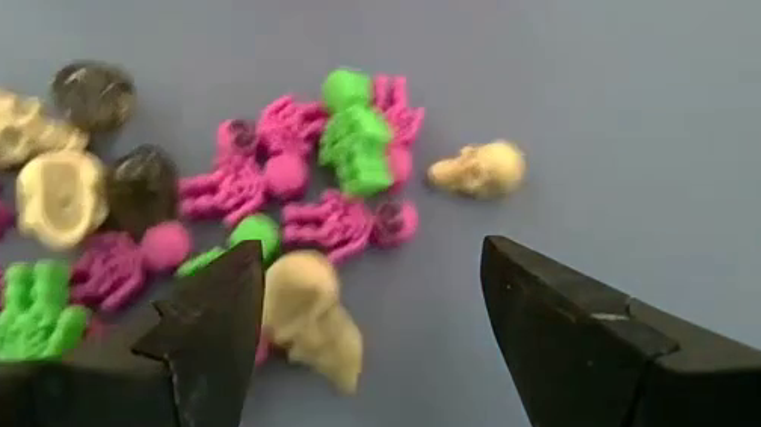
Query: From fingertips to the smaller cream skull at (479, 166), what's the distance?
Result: about 46 mm
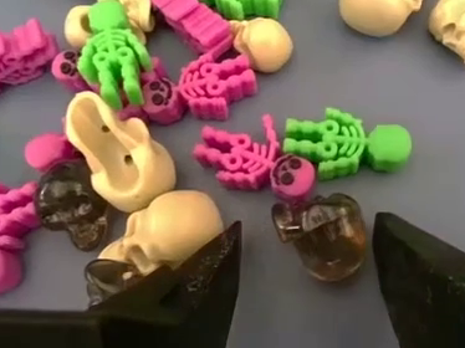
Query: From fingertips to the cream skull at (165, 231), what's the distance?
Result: about 36 mm
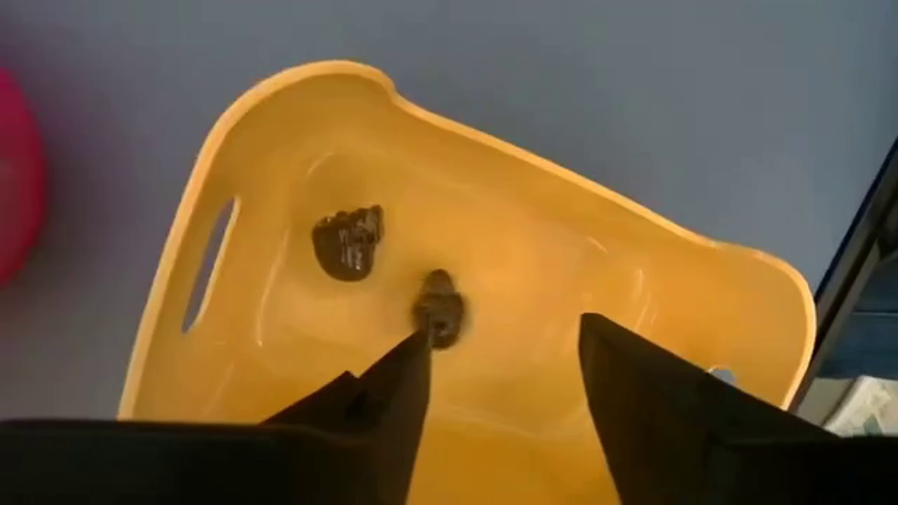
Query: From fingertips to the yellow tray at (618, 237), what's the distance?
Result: about 70 mm
